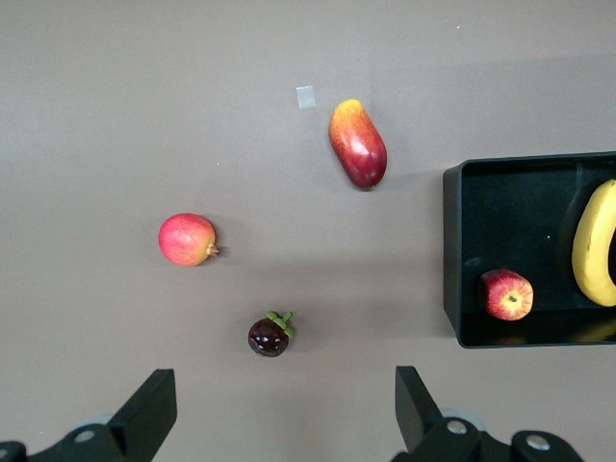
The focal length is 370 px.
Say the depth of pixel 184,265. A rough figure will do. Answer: 21 inches
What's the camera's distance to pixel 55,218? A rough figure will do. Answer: 23 inches
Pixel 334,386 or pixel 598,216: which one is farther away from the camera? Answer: pixel 334,386
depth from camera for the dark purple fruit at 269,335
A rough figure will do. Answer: 21 inches
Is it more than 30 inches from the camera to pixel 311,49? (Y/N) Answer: N
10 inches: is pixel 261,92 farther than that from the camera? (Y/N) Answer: Y
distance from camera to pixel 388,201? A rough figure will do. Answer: 22 inches
